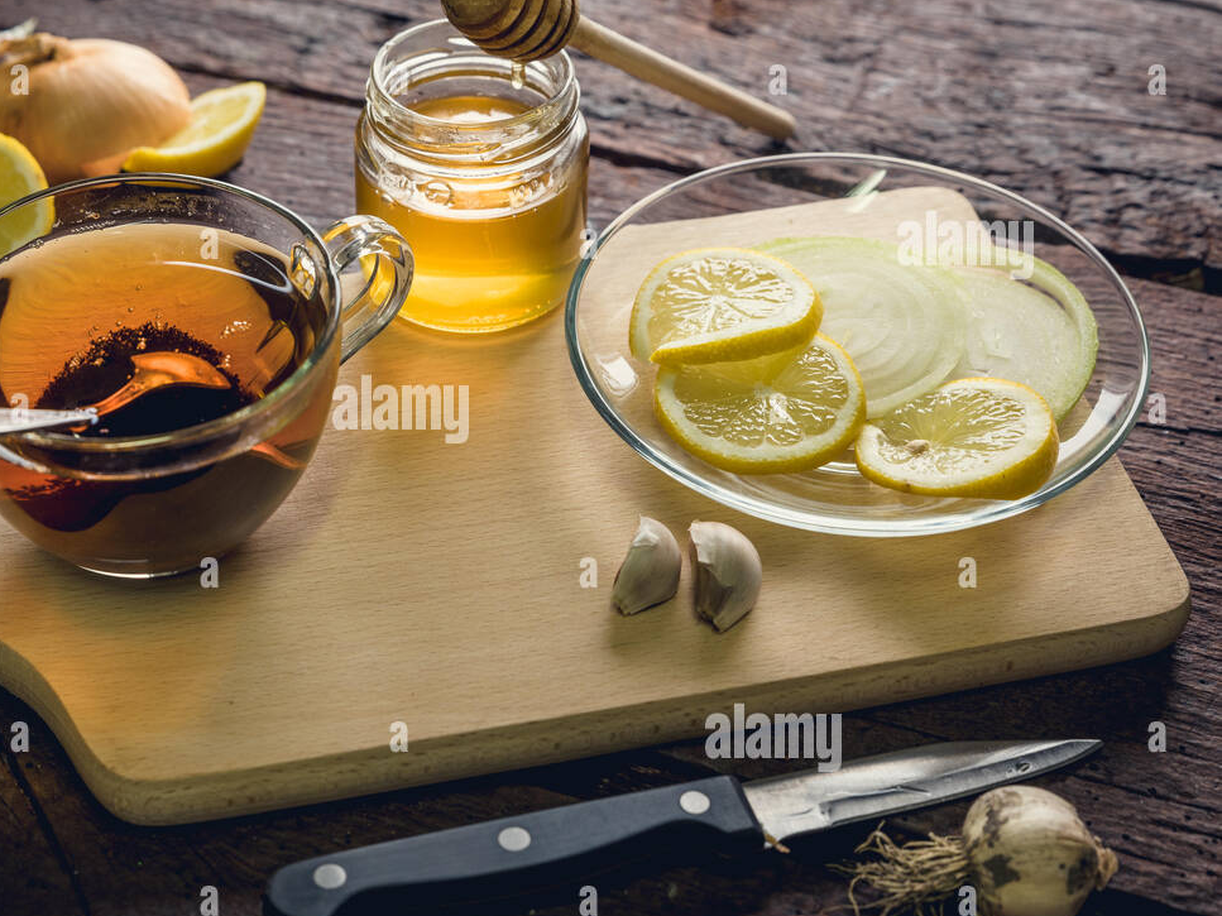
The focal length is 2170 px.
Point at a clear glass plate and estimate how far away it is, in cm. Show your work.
Position in the image: (843, 212)
Edges: (571, 291), (1144, 355)
Size in pixels = sqrt((1144 - 571)^2 + (355 - 291)^2) = 577 px
True size: about 16.9 cm
Depth = focal length * true size / size in pixels = 2170 * 16.9 / 577 = 63.6 cm
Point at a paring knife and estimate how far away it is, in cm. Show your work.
Position in the image: (632, 833)
Edges: (264, 906), (1100, 741)
Size in pixels = sqrt((1100 - 264)^2 + (906 - 741)^2) = 852 px
True size: about 20.1 cm
Depth = focal length * true size / size in pixels = 2170 * 20.1 / 852 = 51.2 cm
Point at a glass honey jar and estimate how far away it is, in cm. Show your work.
Position in the image: (473, 178)
Edges: (434, 23), (513, 326)
Size in pixels = sqrt((513 - 434)^2 + (326 - 23)^2) = 313 px
True size: about 8.8 cm
Depth = focal length * true size / size in pixels = 2170 * 8.8 / 313 = 61.0 cm
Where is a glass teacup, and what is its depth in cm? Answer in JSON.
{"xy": [169, 332], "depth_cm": 56.9}
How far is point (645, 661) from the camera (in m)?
0.549
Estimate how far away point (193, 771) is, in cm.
53.0
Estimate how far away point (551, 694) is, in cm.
54.3
